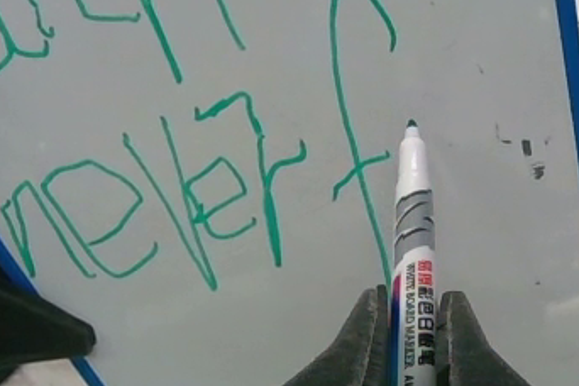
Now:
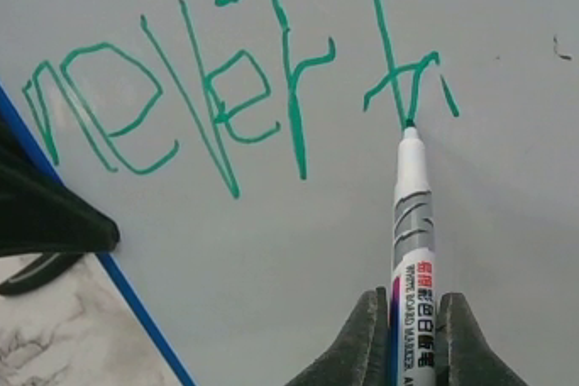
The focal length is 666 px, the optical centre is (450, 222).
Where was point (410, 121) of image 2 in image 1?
[375, 206]
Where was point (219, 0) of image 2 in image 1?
[198, 116]
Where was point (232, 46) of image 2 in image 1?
[210, 154]
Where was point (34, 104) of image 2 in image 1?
[12, 221]
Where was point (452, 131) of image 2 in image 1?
hidden
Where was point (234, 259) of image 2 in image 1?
[211, 348]
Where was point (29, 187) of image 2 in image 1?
[6, 301]
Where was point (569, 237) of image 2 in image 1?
[521, 292]
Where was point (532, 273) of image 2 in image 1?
[490, 327]
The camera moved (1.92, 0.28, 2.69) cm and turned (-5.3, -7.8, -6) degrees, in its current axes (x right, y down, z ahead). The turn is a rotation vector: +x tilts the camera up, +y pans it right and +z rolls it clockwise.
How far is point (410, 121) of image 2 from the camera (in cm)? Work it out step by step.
Match in image 1: (375, 206)
Lens distortion: small
Without the rotation = (375, 206) rotated by (5.3, 7.8, 6) degrees = (471, 141)
Disparity in x = 471 - 410 = 61 px
Pixels from centre = 471 - 450 = 21 px
Depth = (focal length × move right - pixels from centre × move ahead) / disparity = (666 × 1.92 - 21 × 2.69) / 61 = (1278.72 - 56.49) / 61 = 1222.23 / 61 = 20.0 cm
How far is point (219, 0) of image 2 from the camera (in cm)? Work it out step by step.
Match in image 1: (198, 116)
Lens distortion: small
Without the rotation = (198, 116) rotated by (5.3, 7.8, 6) degrees = (308, 36)
Disparity in x = 308 - 219 = 89 px
Pixels from centre = 308 - 450 = -142 px
Depth = (focal length × move right - pixels from centre × move ahead) / disparity = (666 × 1.92 - (-142) × 2.69) / 89 = (1278.72 - (-381.98)) / 89 = 1660.7 / 89 = 18.7 cm
